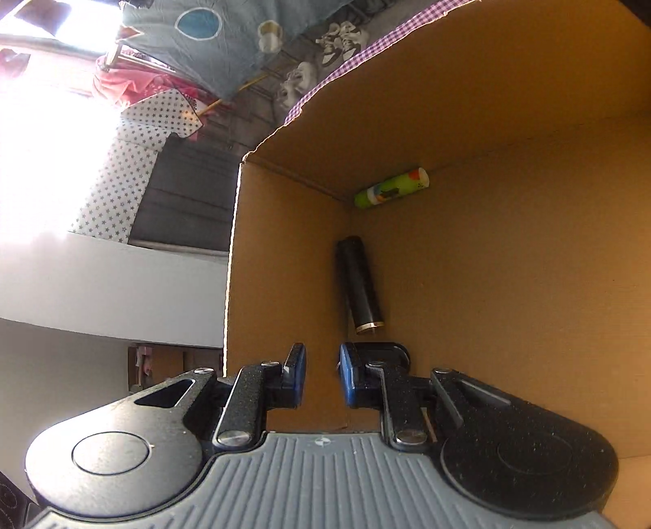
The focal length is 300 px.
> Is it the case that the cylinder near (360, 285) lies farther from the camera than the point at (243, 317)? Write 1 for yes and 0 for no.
1
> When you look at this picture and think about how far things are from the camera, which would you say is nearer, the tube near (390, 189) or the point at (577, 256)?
The point at (577, 256) is the nearer one.
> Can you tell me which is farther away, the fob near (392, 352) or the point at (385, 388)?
The more distant is the fob near (392, 352).
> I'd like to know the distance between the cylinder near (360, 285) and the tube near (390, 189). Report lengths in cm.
It comes to 7 cm.
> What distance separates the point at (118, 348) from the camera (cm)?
That's 110 cm.
